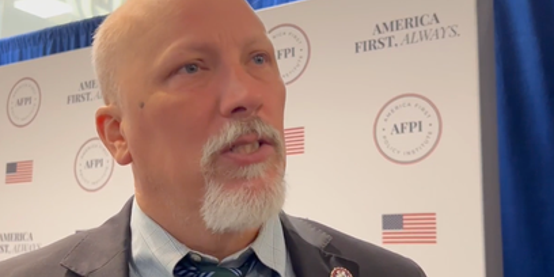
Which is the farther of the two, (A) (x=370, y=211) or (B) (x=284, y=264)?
(A) (x=370, y=211)

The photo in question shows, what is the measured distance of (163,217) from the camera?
3.47 ft

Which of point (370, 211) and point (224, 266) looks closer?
point (224, 266)

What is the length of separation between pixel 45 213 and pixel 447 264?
1904 millimetres

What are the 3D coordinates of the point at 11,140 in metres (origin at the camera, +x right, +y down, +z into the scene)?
(-1.35, 0.01, 3.12)

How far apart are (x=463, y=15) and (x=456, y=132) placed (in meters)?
0.37

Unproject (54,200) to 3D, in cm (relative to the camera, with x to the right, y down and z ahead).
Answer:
(-105, 29, 293)

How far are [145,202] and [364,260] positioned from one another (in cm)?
40

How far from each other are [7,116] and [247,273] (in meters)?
2.51

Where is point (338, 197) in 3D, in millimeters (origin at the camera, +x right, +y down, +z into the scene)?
(212, 204, 2188)

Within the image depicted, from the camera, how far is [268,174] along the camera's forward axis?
1.01 m

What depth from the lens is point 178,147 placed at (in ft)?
3.28

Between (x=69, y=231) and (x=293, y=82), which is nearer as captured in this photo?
(x=293, y=82)

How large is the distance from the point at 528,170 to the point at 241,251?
5.33 ft

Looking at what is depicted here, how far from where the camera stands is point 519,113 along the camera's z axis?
7.85 feet

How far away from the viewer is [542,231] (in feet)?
7.56

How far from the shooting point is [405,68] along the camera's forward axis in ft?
6.96

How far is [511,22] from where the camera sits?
8.05 ft

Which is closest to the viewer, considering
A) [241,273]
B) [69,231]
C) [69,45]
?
[241,273]

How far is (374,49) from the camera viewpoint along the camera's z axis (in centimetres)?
219

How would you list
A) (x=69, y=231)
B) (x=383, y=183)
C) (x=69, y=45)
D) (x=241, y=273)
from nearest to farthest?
1. (x=241, y=273)
2. (x=383, y=183)
3. (x=69, y=231)
4. (x=69, y=45)

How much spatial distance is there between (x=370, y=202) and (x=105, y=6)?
8.20 feet

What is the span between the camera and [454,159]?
1.98 m
